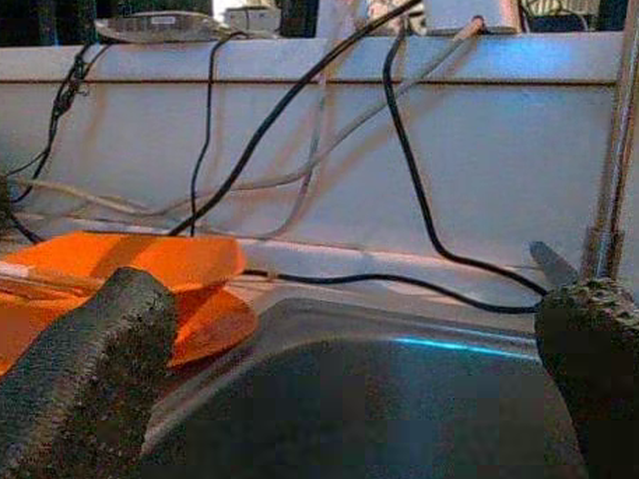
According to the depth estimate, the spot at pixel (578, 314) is 89 mm from the camera.
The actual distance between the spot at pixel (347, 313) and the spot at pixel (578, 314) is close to 399 mm.
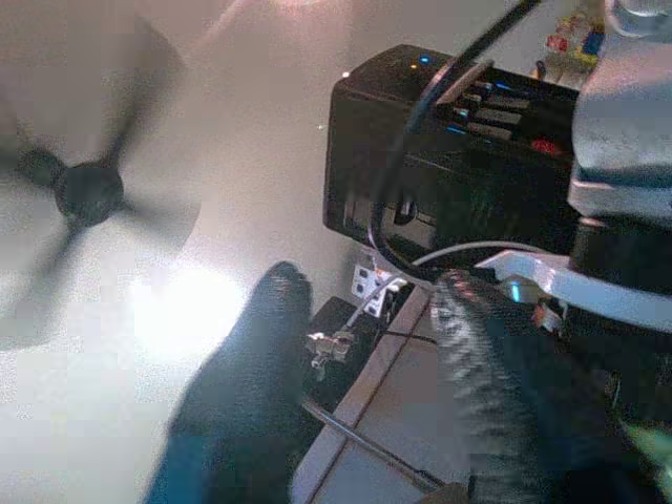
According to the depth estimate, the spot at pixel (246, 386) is 66 mm from the camera.
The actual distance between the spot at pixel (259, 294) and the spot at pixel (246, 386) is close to 27 mm.
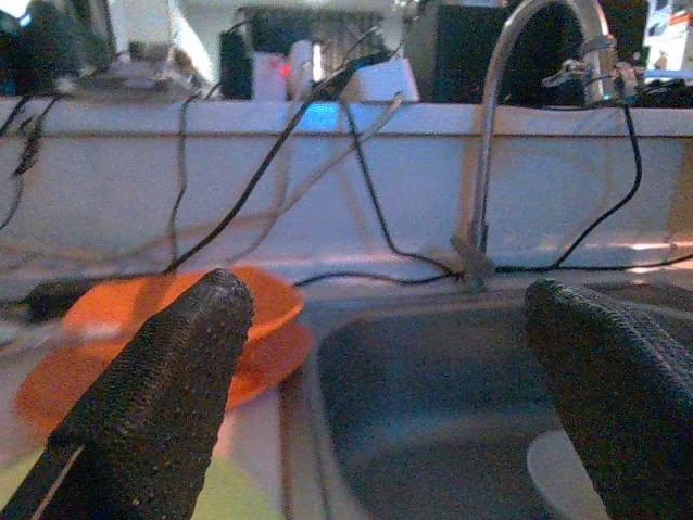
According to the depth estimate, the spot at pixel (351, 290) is 569 mm from the camera.
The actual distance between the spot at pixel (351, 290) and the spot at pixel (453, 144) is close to 225 mm.
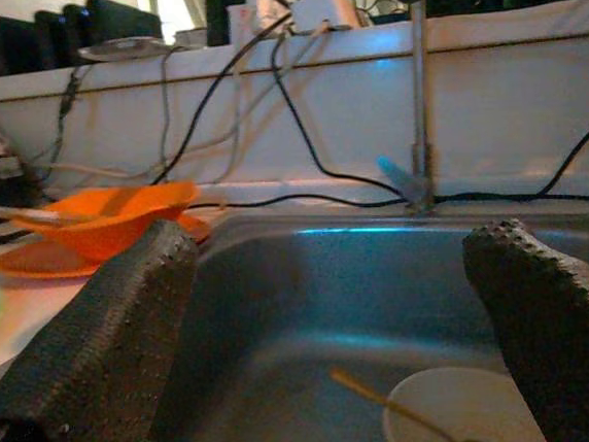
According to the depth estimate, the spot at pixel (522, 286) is 80 mm from the camera.
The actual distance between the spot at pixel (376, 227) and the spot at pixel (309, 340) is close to 169 mm.
